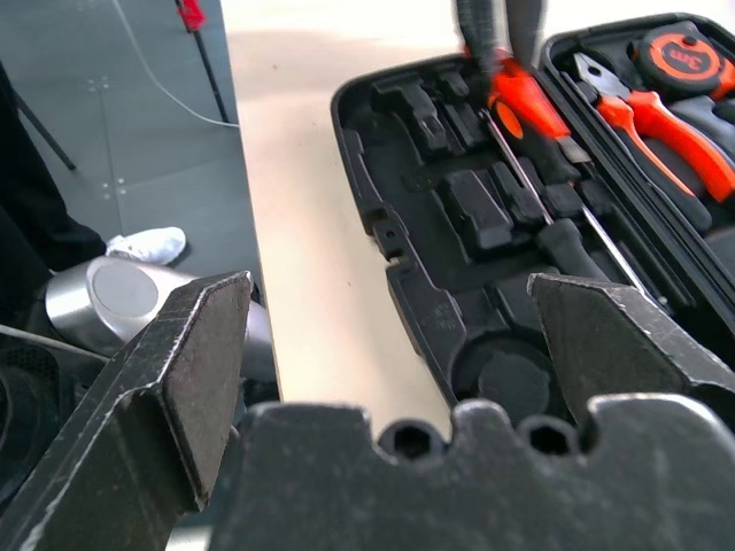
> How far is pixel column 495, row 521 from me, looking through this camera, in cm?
4.1 cm.
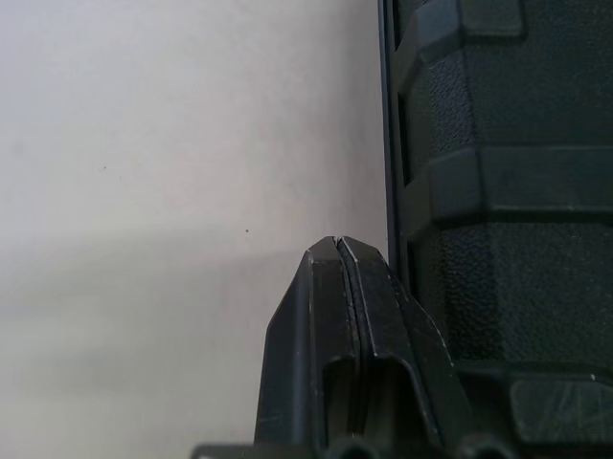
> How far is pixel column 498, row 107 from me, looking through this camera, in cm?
8.1 cm.
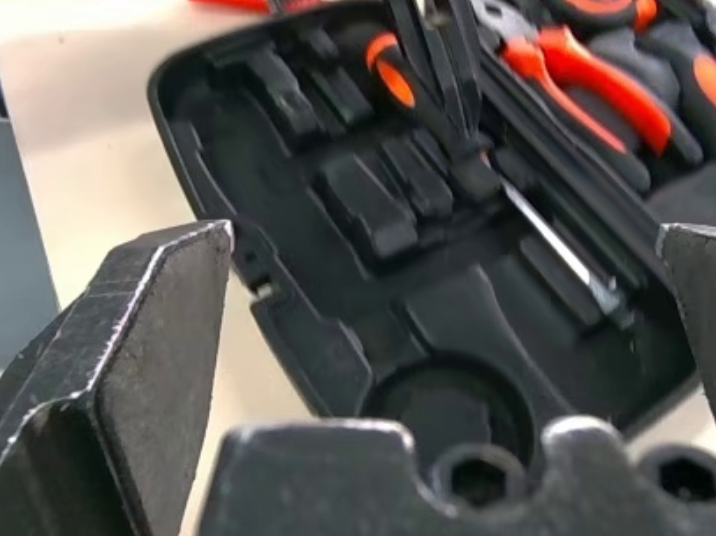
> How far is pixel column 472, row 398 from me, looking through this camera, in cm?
23.3 cm.
